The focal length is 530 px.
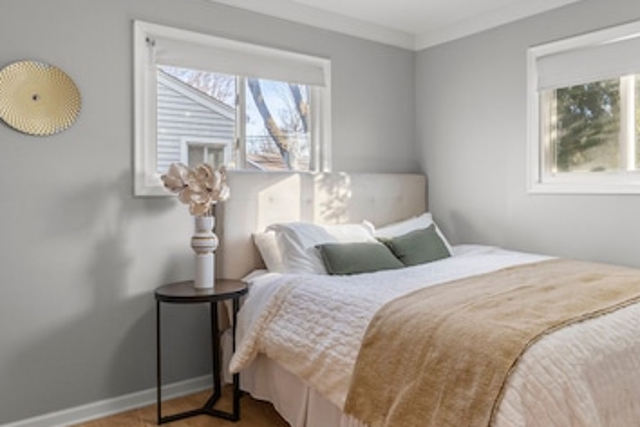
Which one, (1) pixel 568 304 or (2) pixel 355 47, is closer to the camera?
(1) pixel 568 304

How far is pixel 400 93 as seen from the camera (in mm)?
4065

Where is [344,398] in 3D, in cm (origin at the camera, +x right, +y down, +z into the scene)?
(11, 72, 209)

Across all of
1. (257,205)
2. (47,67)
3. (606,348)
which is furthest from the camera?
(257,205)

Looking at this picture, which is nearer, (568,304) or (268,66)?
(568,304)

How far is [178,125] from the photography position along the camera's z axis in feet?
10.6

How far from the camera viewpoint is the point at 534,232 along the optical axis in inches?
129

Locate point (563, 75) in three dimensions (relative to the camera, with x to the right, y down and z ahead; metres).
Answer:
(1.50, -0.85, 3.08)

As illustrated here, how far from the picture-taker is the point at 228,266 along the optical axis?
3.18 m

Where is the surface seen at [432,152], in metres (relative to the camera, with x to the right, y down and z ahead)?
(0.88, -0.47, 4.00)

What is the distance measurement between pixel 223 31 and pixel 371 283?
1.78 m

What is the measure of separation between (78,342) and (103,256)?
45 cm

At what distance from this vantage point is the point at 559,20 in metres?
3.07

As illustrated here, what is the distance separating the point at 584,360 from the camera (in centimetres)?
154

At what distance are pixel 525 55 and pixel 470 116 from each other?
57 centimetres

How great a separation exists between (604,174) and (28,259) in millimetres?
3084

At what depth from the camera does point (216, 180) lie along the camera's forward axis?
2.92 metres

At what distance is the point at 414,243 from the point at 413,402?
152 centimetres

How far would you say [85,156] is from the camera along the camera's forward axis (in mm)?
2902

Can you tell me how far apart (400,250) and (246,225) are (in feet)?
3.02

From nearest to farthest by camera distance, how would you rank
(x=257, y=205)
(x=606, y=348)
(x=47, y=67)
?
1. (x=606, y=348)
2. (x=47, y=67)
3. (x=257, y=205)

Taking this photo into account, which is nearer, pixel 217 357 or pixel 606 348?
pixel 606 348

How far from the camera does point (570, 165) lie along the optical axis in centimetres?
314
